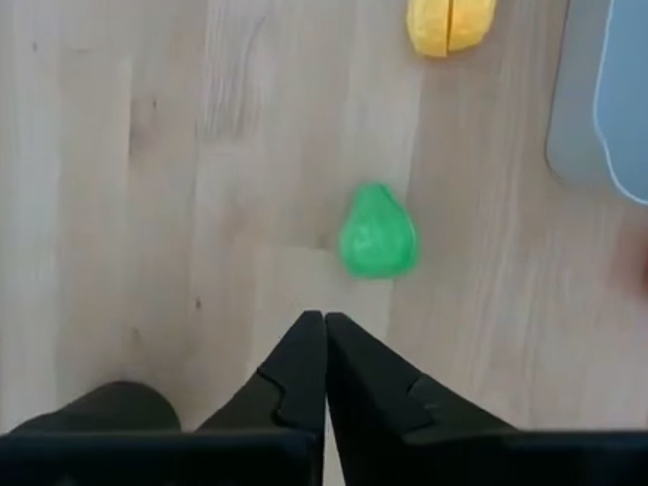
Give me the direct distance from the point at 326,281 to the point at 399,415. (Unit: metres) 0.264 m
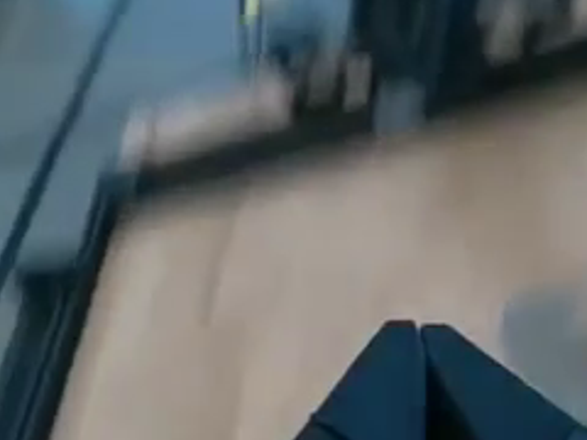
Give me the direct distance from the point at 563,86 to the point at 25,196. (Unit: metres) 2.307 m
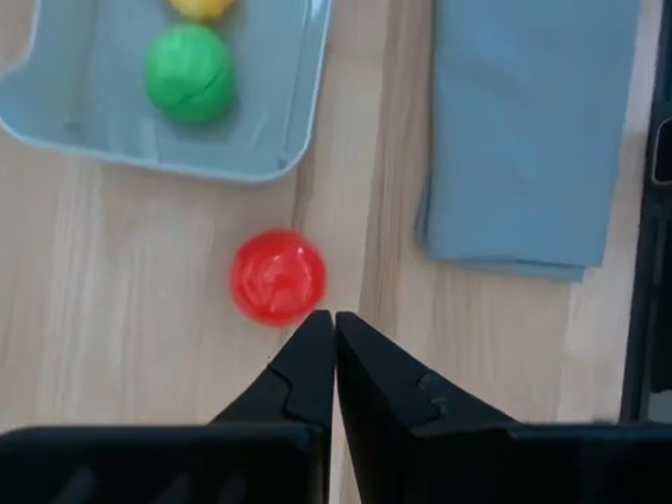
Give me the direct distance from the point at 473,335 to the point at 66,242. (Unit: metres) 0.257 m
